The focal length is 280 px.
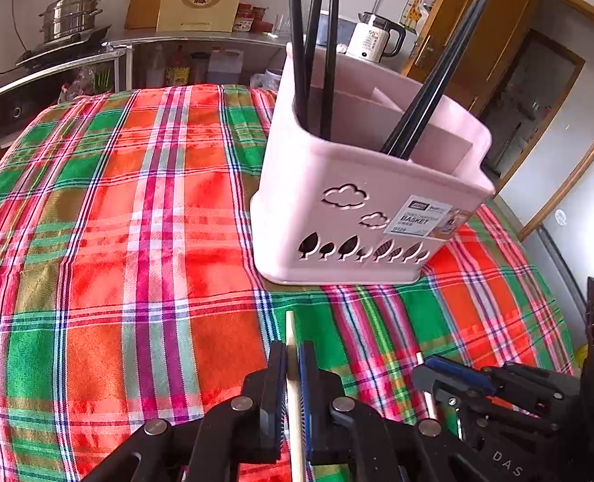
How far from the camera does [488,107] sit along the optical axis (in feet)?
7.642

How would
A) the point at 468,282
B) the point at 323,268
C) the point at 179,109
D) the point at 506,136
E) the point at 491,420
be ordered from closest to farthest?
the point at 491,420 < the point at 323,268 < the point at 468,282 < the point at 179,109 < the point at 506,136

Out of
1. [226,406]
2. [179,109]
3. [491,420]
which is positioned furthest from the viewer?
[179,109]

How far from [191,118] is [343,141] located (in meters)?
0.240

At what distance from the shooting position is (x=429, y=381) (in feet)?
0.496

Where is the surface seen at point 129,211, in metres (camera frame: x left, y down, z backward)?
(0.132, -0.027, -0.193)

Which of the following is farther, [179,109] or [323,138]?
[179,109]

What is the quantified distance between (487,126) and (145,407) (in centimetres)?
377.5

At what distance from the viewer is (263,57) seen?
3.952 feet

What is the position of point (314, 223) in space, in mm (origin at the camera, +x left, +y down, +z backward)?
(-10, -10, -158)

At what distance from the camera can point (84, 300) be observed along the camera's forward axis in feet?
0.455

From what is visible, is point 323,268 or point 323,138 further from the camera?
point 323,268

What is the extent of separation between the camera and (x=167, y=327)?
0.146 meters

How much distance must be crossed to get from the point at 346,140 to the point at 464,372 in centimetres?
17.1

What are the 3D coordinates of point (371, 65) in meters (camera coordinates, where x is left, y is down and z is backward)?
(-0.054, -0.131, -0.171)

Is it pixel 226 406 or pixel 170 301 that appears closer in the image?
pixel 226 406

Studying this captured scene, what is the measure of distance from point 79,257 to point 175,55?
1.255 metres

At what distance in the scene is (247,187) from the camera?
0.803 feet

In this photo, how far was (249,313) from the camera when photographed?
0.166 metres

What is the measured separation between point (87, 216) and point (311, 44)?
0.660 feet

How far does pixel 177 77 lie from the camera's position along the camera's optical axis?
3.442 ft

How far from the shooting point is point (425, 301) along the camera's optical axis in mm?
217

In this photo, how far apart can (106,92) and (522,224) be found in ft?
10.514
